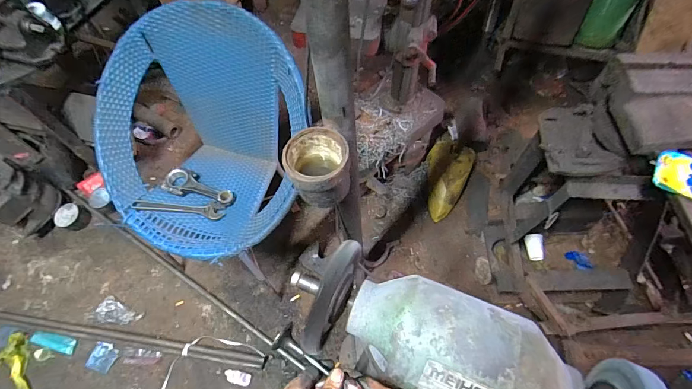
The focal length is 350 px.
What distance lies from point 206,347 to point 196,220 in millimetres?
567

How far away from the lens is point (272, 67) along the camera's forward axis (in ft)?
3.356

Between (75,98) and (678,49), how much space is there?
8.409ft

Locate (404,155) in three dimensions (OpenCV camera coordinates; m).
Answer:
(0.277, -0.187, 1.635)

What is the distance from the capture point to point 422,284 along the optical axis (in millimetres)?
408

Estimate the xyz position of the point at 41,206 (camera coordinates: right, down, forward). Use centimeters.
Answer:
(-142.2, 5.4, 161.4)

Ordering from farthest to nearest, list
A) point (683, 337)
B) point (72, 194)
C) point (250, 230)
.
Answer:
point (72, 194) → point (683, 337) → point (250, 230)

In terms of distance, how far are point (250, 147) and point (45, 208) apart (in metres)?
1.159

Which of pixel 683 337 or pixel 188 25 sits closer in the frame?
pixel 188 25

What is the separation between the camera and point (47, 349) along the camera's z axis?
4.634 ft

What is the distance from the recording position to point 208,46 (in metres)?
1.083

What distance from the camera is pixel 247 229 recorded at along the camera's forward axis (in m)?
1.073

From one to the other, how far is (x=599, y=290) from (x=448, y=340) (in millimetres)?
1332

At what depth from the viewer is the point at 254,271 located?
1.178 m

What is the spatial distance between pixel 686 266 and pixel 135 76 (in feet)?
7.407

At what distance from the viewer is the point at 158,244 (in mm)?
1125

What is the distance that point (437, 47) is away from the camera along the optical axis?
7.394 feet

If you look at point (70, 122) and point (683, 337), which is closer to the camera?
point (683, 337)

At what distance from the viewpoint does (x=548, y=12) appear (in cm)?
174.5

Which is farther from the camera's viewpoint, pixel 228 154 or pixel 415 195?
pixel 415 195

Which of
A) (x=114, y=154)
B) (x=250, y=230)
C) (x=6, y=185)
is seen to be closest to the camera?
(x=250, y=230)

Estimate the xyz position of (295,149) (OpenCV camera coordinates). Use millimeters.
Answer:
(-90, -81, 621)

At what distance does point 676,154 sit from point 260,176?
3.708 ft
